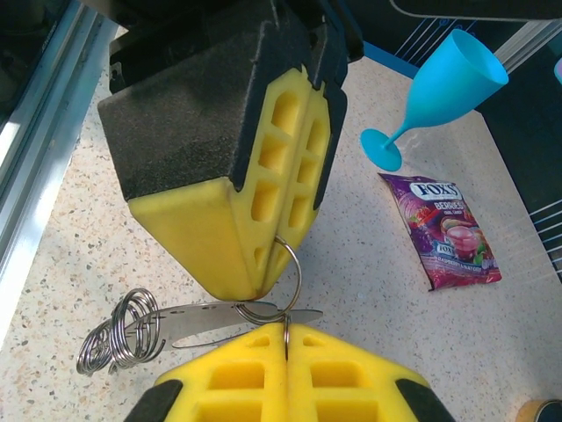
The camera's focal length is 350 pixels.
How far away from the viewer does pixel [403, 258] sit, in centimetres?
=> Approx. 40.6 cm
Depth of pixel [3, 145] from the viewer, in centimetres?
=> Approx. 26.1 cm
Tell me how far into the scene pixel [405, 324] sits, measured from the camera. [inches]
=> Approx. 14.1 in
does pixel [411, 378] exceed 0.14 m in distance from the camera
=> No
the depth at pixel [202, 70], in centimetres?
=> Approx. 7.9 cm
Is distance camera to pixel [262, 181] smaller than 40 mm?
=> No
